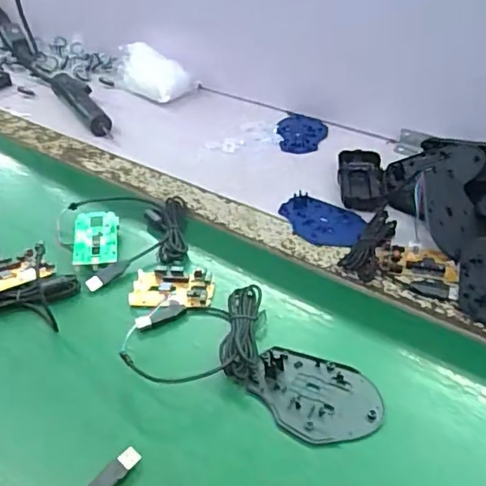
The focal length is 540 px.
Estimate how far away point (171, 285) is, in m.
0.52
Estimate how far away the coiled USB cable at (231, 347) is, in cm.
46.8
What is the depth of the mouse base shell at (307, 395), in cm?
42.8
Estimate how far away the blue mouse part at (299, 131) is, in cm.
78.3
